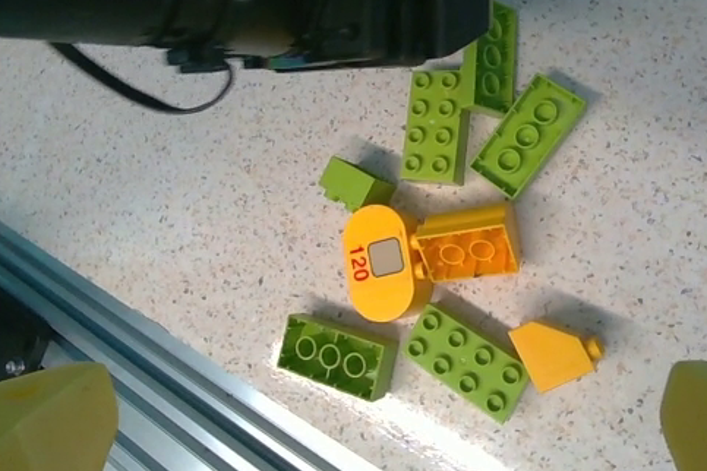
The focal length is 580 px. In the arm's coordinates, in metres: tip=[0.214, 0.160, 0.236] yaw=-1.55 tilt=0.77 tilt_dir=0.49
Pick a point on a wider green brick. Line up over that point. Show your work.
Wider green brick: pixel (349, 360)
Where the gripper would land: (552, 329)
Gap right in the image ≈ -0.111 m
Gap up in the image ≈ -0.019 m
Image right, in the arm's axes = (cos(yaw), sin(yaw)) = (cos(-1.55), sin(-1.55)) = (0.021, -1.000)
Image up, in the arm's axes = (-sin(yaw), cos(yaw)) = (1.000, 0.021)
Move = gap right * image right + gap up * image up = -0.111 * (0.021, -1.000) + (-0.019) * (1.000, 0.021) = (-0.021, 0.111) m
Goal = tip + move = (0.214, 0.160) + (-0.021, 0.111) = (0.193, 0.271) m
Length of the move = sqrt((-0.021)^2 + 0.111^2) = 0.113 m
Already lined up (within 0.02 m)? 0.113 >= 0.02, so no
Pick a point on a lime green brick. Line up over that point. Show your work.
Lime green brick: pixel (488, 69)
Where the gripper would land: (552, 329)
Gap right in the image ≈ -0.026 m
Gap up in the image ≈ 0.139 m
Image right, in the arm's axes = (cos(yaw), sin(yaw)) = (cos(-1.55), sin(-1.55)) = (0.021, -1.000)
Image up, in the arm's axes = (-sin(yaw), cos(yaw)) = (1.000, 0.021)
Move = gap right * image right + gap up * image up = -0.026 * (0.021, -1.000) + 0.139 * (1.000, 0.021) = (0.138, 0.029) m
Goal = tip + move = (0.214, 0.160) + (0.138, 0.029) = (0.352, 0.189) m
Length of the move = sqrt(0.138^2 + 0.029^2) = 0.141 m
Already lined up (within 0.02 m)? 0.141 >= 0.02, so no
